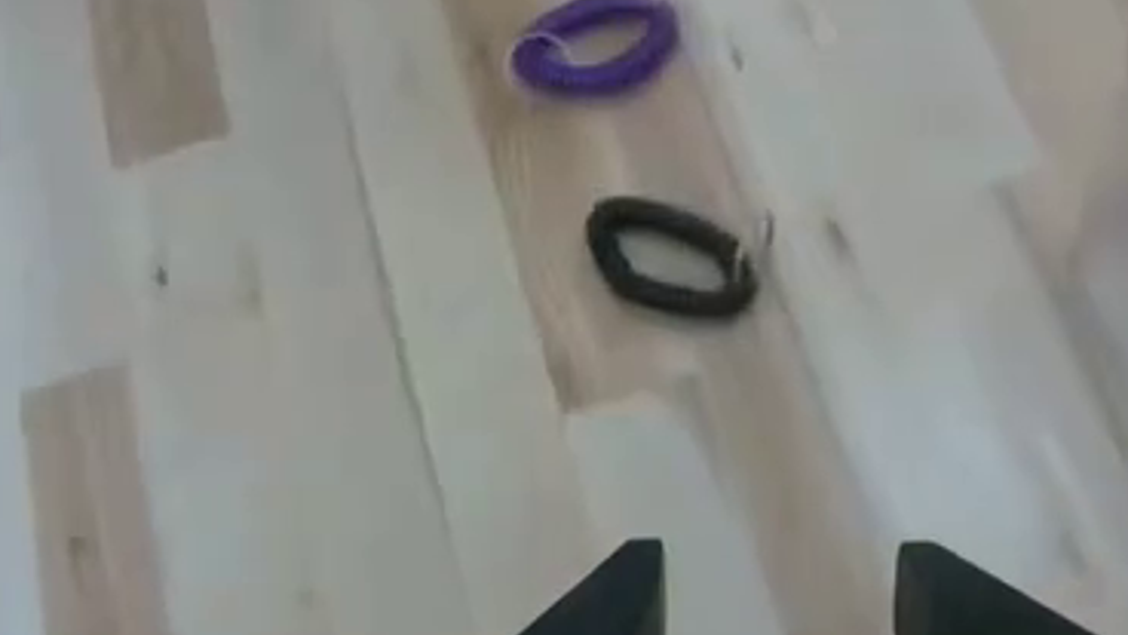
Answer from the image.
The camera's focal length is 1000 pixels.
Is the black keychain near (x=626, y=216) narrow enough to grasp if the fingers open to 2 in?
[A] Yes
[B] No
[A] Yes
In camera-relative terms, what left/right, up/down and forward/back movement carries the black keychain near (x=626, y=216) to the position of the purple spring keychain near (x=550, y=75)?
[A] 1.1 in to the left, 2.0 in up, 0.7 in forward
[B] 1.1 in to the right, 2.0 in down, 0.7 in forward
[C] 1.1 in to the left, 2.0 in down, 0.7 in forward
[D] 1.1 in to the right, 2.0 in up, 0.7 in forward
[A] 1.1 in to the left, 2.0 in up, 0.7 in forward
